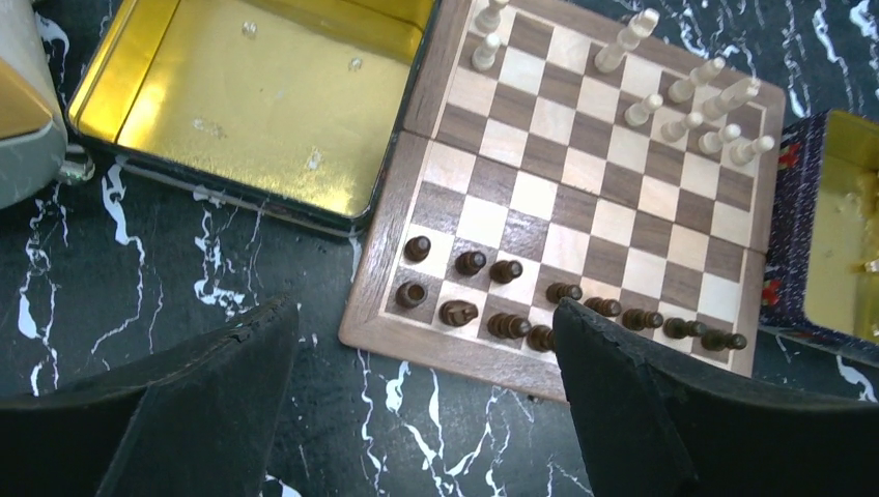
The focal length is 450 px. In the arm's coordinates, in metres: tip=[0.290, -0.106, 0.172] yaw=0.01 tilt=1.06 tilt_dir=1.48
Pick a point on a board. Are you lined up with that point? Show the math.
Board: at (529, 181)
Where the gripper would land if lowered vertically: (386, 318)
Gap right in the picture ≈ 0.096 m
Gap up in the picture ≈ 0.093 m
Picture right, in the arm's axes = (cos(yaw), sin(yaw)) = (cos(0.01), sin(0.01)) = (1.000, 0.010)
Picture up, in the arm's axes = (-sin(yaw), cos(yaw)) = (-0.010, 1.000)
Move = gap right × picture right + gap up × picture up = 0.096 × (1.000, 0.010) + 0.093 × (-0.010, 1.000) = (0.095, 0.094) m
Goal = tip + move = (0.290, -0.106) + (0.095, 0.094) = (0.385, -0.012) m
Distance to move = √(0.095² + 0.094²) = 0.134 m
Lined up (within 0.02 m)? 0.134 ≥ 0.02, so no
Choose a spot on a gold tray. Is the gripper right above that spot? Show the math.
Gold tray: at (246, 88)
Where the gripper would land if lowered vertically: (386, 318)
Gap right in the picture ≈ -0.097 m
Gap up in the picture ≈ 0.155 m
Picture right, in the arm's axes = (cos(yaw), sin(yaw)) = (cos(0.01), sin(0.01)) = (1.000, 0.010)
Picture up, in the arm's axes = (-sin(yaw), cos(yaw)) = (-0.010, 1.000)
Move = gap right × picture right + gap up × picture up = -0.097 × (1.000, 0.010) + 0.155 × (-0.010, 1.000) = (-0.099, 0.154) m
Goal = tip + move = (0.290, -0.106) + (-0.099, 0.154) = (0.191, 0.048) m
Distance to move = √((-0.099)² + 0.154²) = 0.183 m
Lined up (within 0.02 m)? 0.183 ≥ 0.02, so no
